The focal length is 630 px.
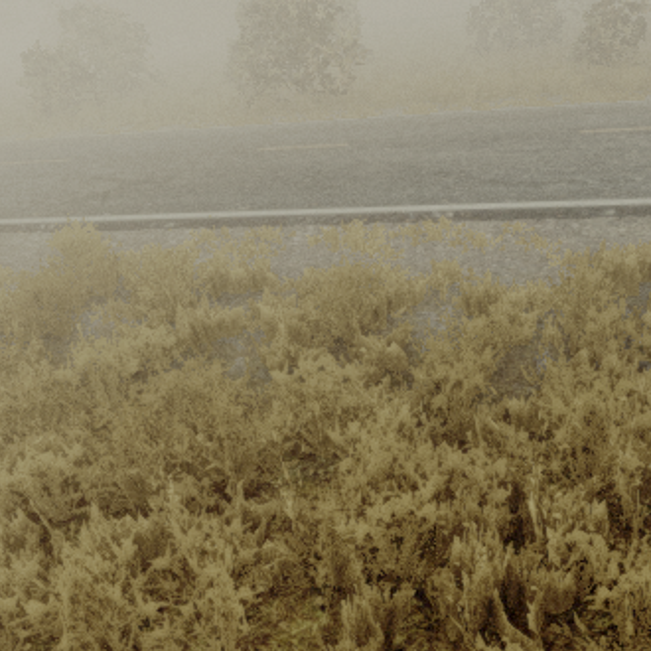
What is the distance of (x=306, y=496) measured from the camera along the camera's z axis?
419 centimetres

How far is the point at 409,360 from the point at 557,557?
2.36m

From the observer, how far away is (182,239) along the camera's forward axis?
858 centimetres

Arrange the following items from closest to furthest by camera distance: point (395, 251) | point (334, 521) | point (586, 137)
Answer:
point (334, 521) → point (395, 251) → point (586, 137)

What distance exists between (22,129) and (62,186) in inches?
440

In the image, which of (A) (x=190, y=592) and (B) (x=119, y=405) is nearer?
(A) (x=190, y=592)

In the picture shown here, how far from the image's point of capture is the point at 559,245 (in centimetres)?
708

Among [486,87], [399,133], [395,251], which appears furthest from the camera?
[486,87]

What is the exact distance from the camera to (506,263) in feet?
22.3

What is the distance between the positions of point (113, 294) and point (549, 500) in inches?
210

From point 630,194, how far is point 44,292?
6.92 meters

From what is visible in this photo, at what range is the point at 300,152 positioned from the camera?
37.8ft

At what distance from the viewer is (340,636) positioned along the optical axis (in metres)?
3.12

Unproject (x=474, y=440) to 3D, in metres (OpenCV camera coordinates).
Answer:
(1.02, 0.79, 4.29)

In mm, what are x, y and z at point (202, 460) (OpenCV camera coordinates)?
(-841, 926, 4347)

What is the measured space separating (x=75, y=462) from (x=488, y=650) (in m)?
3.00

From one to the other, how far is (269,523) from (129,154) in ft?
35.4

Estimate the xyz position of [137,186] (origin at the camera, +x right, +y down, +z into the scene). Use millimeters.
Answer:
(-3153, -2334, 10643)

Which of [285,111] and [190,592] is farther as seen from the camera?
[285,111]

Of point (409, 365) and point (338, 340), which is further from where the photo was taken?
point (338, 340)

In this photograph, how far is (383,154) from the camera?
423 inches

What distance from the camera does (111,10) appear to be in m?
23.6

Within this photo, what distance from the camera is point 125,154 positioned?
13022 millimetres
